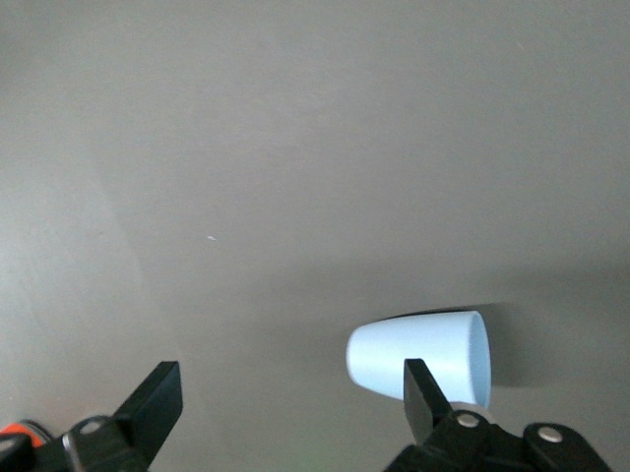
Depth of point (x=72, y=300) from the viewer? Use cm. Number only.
58.8
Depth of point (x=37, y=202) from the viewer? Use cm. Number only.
55.1
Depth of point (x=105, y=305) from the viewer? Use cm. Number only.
55.3
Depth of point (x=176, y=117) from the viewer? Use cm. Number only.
40.1
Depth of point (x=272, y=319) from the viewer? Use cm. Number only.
42.5
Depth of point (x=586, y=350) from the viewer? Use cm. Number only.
29.6
